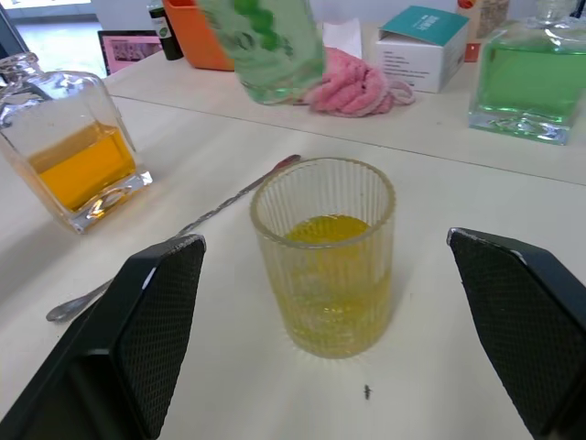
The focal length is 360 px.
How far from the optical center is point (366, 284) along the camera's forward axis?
6.64 inches

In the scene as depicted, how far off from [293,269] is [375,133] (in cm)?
25.8

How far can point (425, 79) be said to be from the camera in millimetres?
423

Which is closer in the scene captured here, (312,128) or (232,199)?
(232,199)

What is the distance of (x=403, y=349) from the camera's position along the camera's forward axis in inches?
7.98

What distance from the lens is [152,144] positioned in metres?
0.433

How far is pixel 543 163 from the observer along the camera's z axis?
306 mm

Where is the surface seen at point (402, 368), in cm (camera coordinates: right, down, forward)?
(6.0, 8.3, 19.5)

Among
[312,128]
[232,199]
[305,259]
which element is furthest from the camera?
[312,128]

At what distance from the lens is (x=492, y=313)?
0.082 meters

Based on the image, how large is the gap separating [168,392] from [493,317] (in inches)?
2.89

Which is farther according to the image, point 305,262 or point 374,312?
point 374,312

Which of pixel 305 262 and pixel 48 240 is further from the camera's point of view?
pixel 48 240

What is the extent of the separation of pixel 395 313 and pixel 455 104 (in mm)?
285

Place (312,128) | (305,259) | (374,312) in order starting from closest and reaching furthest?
(305,259) → (374,312) → (312,128)

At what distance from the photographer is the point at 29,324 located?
25.1cm

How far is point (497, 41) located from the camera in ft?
1.046

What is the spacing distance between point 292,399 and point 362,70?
0.363 metres

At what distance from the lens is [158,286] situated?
7.0 cm

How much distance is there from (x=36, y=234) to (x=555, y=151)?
0.480m

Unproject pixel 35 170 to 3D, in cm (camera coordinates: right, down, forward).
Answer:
(-20.7, -3.6, 28.5)

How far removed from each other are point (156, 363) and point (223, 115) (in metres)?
0.431

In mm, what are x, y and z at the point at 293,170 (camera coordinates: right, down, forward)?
(0, -24, 192)
